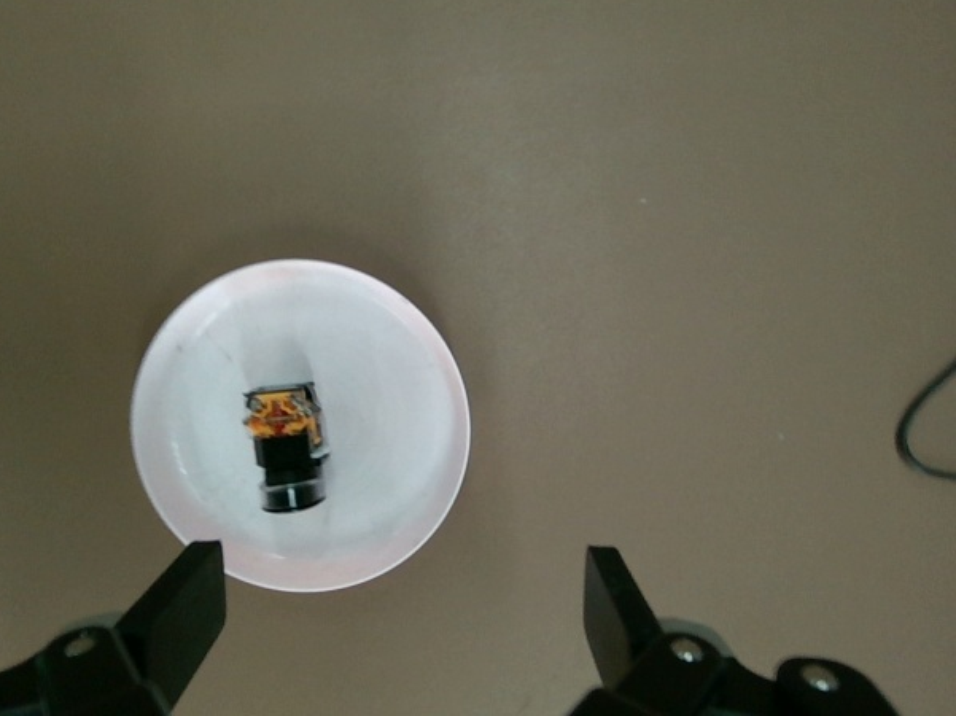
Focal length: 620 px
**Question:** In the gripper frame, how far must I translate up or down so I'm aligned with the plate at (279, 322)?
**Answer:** Up by 4.6 centimeters.

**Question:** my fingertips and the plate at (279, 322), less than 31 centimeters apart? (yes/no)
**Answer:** Yes.

